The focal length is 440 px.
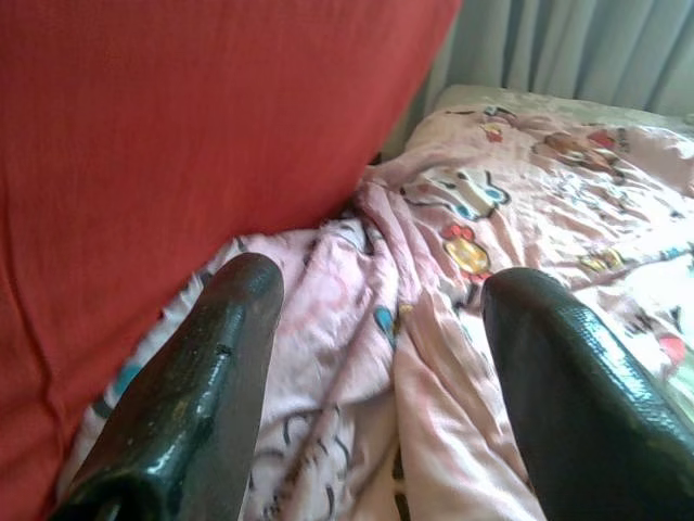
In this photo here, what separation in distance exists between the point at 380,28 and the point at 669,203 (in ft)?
2.437

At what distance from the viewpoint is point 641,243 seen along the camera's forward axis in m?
0.683

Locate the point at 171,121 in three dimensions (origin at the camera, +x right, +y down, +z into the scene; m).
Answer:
(-0.086, -0.069, 0.215)

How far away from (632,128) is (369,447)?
1029 millimetres

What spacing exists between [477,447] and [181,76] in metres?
0.330

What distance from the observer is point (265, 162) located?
1.193 ft

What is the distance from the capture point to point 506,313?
0.296 feet

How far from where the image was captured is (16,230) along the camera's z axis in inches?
6.36

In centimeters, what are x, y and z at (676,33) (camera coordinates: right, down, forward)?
(92.8, -64.1, 122.3)

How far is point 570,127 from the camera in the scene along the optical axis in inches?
43.55

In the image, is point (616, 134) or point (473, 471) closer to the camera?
point (473, 471)

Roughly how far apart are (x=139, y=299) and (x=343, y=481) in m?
0.213

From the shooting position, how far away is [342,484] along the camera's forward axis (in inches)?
13.81

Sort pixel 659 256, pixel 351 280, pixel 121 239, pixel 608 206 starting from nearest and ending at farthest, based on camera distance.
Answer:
pixel 121 239, pixel 351 280, pixel 659 256, pixel 608 206

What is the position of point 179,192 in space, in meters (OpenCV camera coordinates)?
(-0.102, -0.041, 0.265)

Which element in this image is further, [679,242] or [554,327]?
[679,242]

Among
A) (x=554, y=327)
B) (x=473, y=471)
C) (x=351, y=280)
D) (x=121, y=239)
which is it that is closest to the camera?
(x=554, y=327)

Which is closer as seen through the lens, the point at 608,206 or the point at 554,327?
the point at 554,327

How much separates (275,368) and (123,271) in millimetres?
164

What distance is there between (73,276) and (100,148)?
0.215 ft

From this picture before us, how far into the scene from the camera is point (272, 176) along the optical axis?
40.4cm

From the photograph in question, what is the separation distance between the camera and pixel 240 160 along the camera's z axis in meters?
0.318

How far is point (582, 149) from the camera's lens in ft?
3.294
